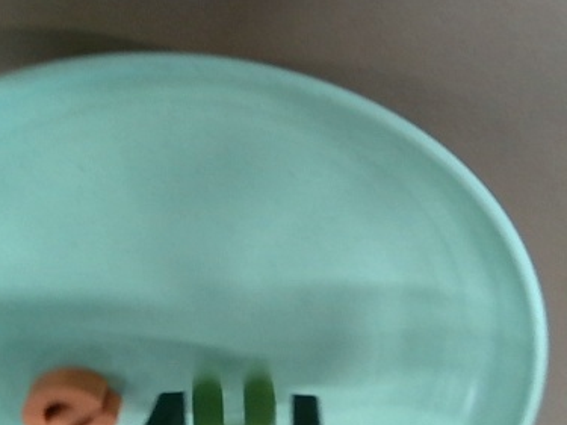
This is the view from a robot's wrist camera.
true distance pixel 455,210 to pixel 508,130 (cm) = 3
pixel 230,203 camera depth (cm) = 15
distance from camera to pixel 347,331 (cm) = 17
estimated 3D distance, pixel 347,331 to pixel 230,203 (cm) = 5
pixel 484,229 z-depth (cm) = 15
direct distance pixel 514,198–pixel 484,229 (cm) = 2
